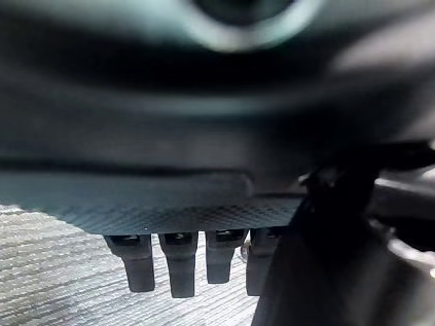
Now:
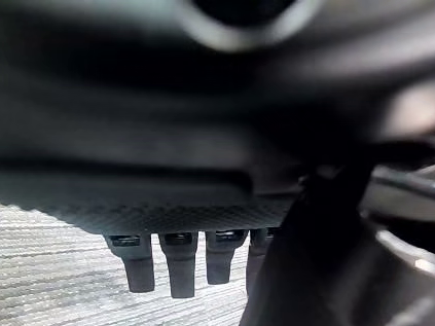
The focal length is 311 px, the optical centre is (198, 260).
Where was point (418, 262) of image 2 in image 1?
moved
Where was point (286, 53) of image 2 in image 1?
on the gripper
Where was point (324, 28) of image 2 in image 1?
on the gripper
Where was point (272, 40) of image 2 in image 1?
on the gripper
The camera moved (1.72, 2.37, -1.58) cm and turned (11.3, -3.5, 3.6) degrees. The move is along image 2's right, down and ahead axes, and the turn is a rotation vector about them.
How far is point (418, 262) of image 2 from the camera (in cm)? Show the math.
In image 1: it moved, so can't triangulate
Estimated depth ≈ 5.1 cm
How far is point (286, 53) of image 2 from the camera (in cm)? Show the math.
In image 1: it moves with the camera, so can't triangulate
Estimated depth ≈ 4.2 cm
